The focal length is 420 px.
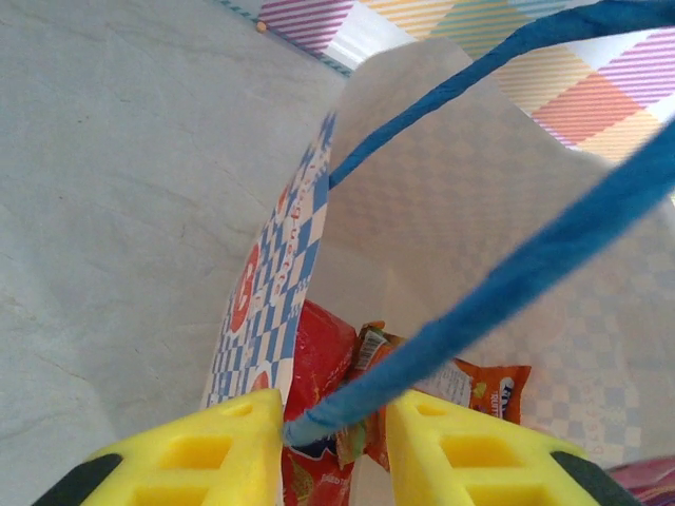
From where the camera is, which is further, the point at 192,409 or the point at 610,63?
the point at 610,63

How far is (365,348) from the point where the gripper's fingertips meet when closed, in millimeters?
251

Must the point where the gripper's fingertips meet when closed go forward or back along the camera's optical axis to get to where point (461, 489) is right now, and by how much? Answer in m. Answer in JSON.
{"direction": "back", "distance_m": 0.038}

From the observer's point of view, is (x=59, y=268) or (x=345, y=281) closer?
(x=59, y=268)

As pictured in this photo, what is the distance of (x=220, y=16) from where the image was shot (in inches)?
17.96

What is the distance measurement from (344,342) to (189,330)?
5.79 inches

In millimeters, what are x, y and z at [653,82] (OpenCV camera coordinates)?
(357, -191, 455)

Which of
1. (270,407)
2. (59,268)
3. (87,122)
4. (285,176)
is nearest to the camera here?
(270,407)

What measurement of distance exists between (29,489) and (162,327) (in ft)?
0.45

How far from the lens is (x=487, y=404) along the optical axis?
0.32 m

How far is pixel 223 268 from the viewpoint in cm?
38.2

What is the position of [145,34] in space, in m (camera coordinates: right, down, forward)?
(-0.186, -0.220, 0.408)

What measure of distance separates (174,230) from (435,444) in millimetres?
348

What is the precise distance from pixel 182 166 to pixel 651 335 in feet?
1.25

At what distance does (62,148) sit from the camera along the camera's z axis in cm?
34.8

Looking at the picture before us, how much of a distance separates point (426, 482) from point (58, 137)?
1.321ft

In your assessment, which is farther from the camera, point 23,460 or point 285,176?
point 285,176

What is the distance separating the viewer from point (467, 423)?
0.237 ft

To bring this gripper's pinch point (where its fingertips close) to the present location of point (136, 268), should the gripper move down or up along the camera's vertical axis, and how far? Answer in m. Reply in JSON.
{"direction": "up", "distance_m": 0.023}

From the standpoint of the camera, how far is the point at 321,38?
495mm

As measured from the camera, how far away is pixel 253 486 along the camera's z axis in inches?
2.47

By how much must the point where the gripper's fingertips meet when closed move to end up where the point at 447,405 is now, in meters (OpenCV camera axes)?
(0.022, -0.006, -0.013)

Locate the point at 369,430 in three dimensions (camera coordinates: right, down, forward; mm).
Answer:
(29, 136, 318)

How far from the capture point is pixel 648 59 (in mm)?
434

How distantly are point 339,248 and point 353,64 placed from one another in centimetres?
24.7

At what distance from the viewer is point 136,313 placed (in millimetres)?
340

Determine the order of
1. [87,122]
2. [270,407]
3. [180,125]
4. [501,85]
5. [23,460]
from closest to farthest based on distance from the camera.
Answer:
[270,407] → [23,460] → [87,122] → [180,125] → [501,85]
